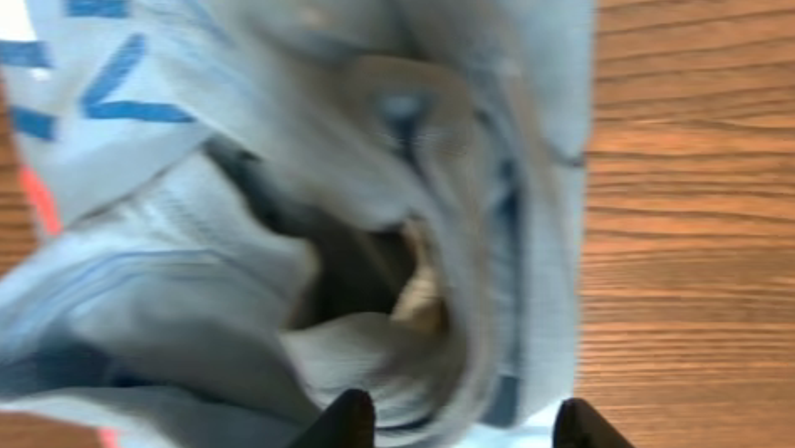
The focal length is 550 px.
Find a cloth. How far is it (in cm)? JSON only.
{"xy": [296, 88], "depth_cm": 15.9}
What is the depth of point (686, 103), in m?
0.194
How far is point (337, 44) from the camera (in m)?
0.158
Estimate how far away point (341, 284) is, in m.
0.176
